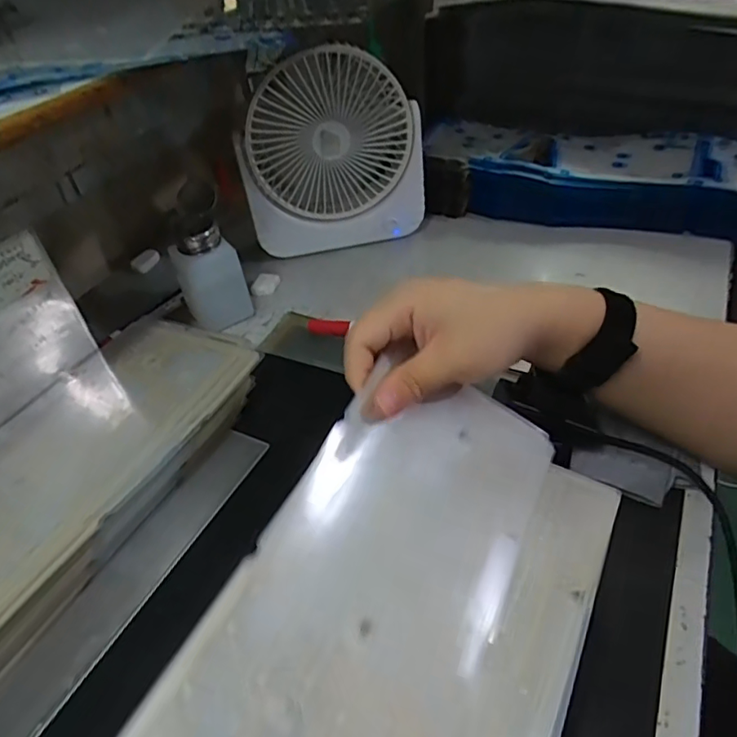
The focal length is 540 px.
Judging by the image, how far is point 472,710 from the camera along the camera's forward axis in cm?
24.7

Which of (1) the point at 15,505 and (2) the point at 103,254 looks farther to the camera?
(2) the point at 103,254

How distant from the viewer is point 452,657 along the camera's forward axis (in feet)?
0.854

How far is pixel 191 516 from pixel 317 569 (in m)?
0.156

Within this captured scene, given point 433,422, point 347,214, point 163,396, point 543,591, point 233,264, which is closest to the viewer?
point 543,591

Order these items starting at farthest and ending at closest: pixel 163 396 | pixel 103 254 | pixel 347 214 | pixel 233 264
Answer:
1. pixel 103 254
2. pixel 347 214
3. pixel 233 264
4. pixel 163 396

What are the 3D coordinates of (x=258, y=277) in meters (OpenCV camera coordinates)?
(-0.119, -0.098, 0.584)

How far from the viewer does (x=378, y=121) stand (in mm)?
564

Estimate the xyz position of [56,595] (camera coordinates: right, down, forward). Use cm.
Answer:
(-18.8, 13.7, 32.7)

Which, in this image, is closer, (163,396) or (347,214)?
(163,396)

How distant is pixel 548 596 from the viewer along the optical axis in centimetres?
28.6

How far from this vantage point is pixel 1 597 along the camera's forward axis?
299mm

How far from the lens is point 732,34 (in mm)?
582

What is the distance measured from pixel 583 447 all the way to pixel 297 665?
242 millimetres

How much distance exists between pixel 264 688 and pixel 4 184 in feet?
0.866

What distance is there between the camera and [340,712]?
0.235 meters

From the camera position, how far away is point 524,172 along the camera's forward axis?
24.42 inches

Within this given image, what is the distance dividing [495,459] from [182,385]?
0.234 metres

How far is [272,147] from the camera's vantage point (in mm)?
544

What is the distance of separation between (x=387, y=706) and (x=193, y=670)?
86 mm

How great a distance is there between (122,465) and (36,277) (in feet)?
0.507

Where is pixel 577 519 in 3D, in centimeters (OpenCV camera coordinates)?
(12.4, 9.0, 32.2)

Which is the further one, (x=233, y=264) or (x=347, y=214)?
(x=347, y=214)
